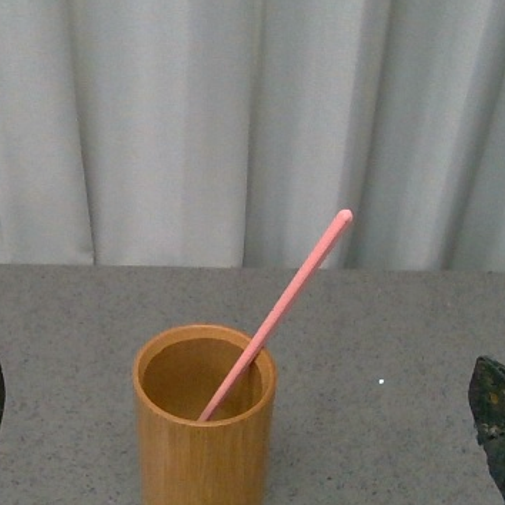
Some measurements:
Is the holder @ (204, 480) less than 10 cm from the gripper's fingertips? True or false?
false

